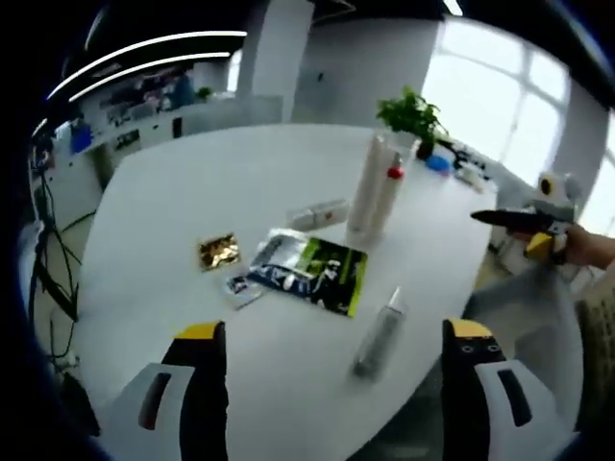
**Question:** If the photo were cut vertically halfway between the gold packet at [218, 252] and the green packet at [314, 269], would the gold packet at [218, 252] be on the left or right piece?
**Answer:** left

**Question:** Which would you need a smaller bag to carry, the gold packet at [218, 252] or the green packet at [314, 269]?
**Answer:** the gold packet

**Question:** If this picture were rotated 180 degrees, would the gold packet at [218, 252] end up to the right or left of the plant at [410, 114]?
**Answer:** right

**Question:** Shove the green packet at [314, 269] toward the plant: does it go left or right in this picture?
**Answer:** right

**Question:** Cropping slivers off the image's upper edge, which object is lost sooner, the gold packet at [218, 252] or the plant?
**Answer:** the plant

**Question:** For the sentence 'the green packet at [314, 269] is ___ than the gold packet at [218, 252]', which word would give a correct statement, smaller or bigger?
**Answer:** bigger

